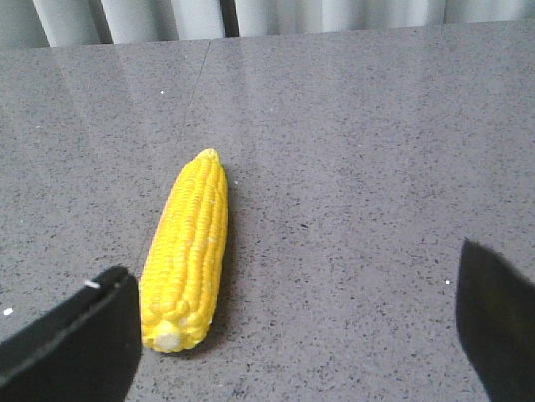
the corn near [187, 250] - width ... 2 inches.
